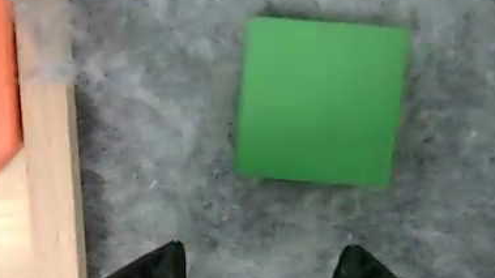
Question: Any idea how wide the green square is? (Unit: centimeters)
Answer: It's about 3.7 cm across.

